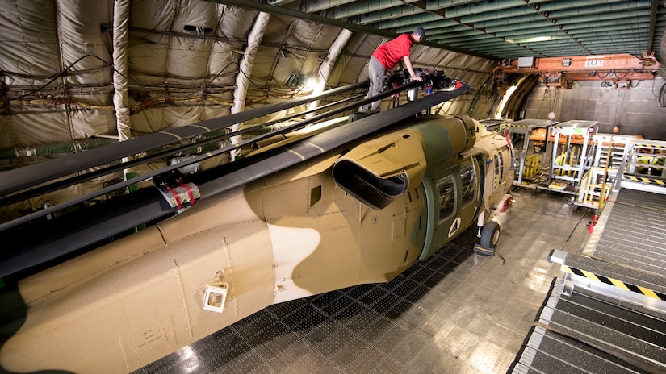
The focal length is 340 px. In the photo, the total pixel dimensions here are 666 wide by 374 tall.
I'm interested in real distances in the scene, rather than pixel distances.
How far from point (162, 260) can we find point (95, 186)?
607 centimetres

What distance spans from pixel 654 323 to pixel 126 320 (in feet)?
16.2

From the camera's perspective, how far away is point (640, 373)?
8.57ft

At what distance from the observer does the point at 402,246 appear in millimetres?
5609

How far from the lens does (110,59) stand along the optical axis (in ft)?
21.5

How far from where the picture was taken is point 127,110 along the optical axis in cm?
734

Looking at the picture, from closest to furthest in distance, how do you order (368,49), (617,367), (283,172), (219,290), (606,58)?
(617,367) → (219,290) → (283,172) → (368,49) → (606,58)

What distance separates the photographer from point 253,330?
576 cm

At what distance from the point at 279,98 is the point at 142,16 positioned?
4.36m

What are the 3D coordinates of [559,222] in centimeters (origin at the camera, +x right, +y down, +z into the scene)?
(681, 105, 1028)

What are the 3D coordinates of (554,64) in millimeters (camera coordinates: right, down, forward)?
(10319, -5706, 15969)

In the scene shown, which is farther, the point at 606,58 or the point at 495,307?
the point at 606,58

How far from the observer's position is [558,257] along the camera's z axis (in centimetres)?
353

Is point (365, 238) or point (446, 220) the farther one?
point (446, 220)

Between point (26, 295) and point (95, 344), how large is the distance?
727mm

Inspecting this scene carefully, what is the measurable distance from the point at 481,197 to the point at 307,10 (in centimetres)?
582

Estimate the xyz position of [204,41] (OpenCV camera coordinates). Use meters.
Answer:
(-2.79, -3.17, 7.45)

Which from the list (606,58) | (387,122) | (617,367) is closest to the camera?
(617,367)

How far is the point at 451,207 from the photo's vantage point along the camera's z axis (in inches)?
256

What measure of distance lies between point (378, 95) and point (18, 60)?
20.0ft

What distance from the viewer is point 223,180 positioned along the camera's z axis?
3887mm

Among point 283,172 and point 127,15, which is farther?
point 127,15

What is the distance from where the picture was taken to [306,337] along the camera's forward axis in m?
5.58
